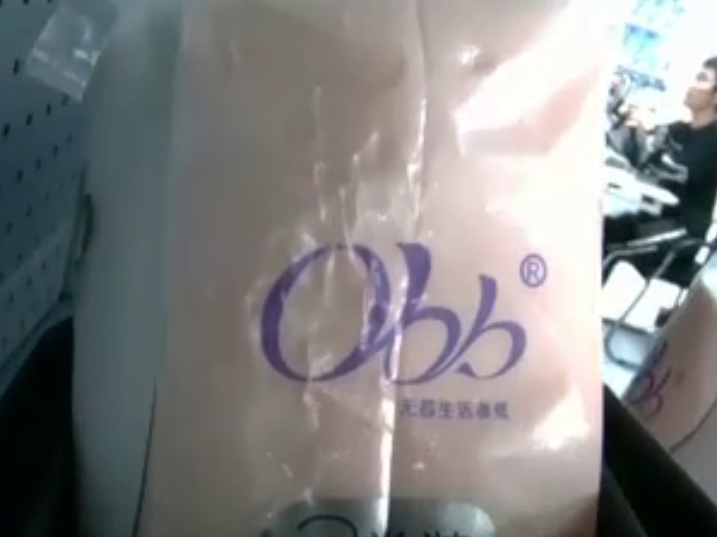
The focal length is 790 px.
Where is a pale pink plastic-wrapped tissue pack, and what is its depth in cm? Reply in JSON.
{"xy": [338, 304], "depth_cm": 6.5}
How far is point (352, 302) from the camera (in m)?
0.065
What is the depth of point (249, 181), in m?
0.064
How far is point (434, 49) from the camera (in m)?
0.064
